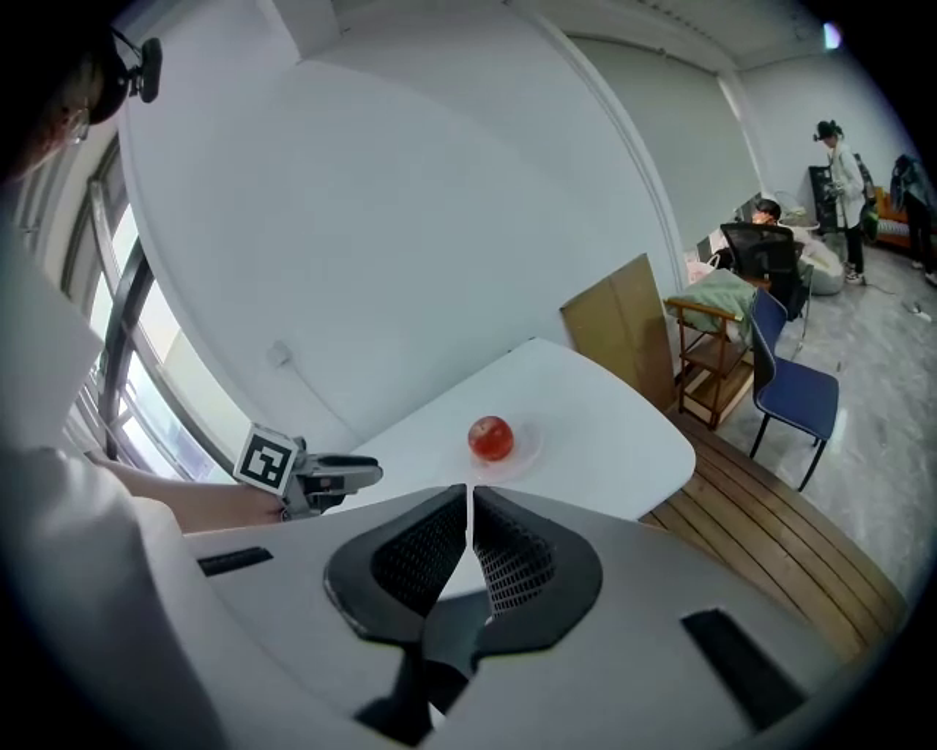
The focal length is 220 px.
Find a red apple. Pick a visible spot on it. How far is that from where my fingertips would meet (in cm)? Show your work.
Where the fingertips would meet: pixel (458, 479), depth ~ 10.7 cm
Red apple: pixel (489, 435), depth ~ 35.5 cm
Forward = object depth - fingertip depth = 35.5 - 10.7 = 24.8 cm
Right of the fingertips ~ 3.6 cm
Down from the fingertips ~ 4.6 cm
Distance = sqrt(forward**2 + right**2 + down**2) = sqrt(24.8**2 + 3.6**2 + 4.6**2) = 25.5 cm
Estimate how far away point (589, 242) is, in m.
0.800
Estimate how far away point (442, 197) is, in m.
0.650
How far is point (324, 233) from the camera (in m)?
0.608
